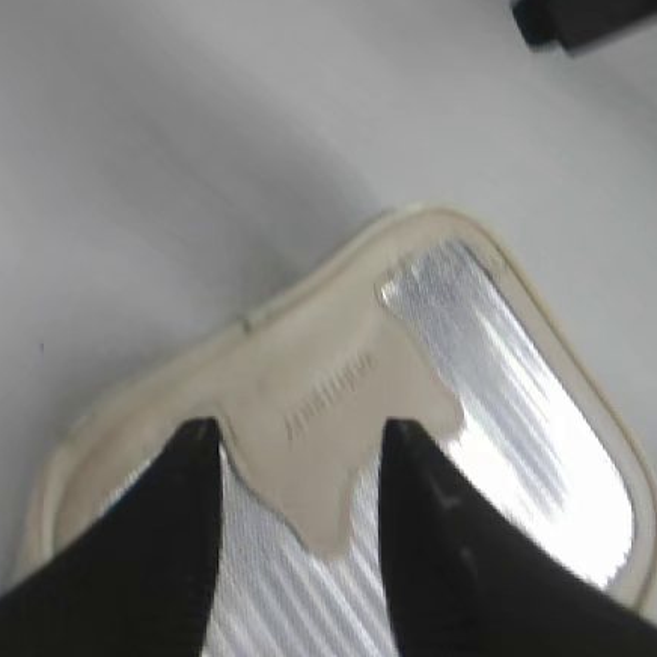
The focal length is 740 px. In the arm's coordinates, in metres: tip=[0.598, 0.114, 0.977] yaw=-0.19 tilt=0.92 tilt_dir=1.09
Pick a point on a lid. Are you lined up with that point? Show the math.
Lid: pixel (330, 401)
Going straight down, the gripper lands at: (106, 598)
Error right in the picture: about 0.039 m
Error up in the picture: about 0.042 m
Picture right, in the arm's axes = (cos(yaw), sin(yaw)) = (cos(-0.19), sin(-0.19)) = (0.982, -0.189)
Picture up, in the arm's axes = (-sin(yaw), cos(yaw)) = (0.189, 0.982)
Move = error right * picture right + error up * picture up = 0.039 * (0.982, -0.189) + 0.042 * (0.189, 0.982) = (0.046, 0.034) m
New position = tip + move = (0.598, 0.114) + (0.046, 0.034) = (0.644, 0.148) m
Length of the move = sqrt(0.046^2 + 0.034^2) = 0.057 m
Lined up (within 0.02 m)? 0.057 >= 0.02, so no
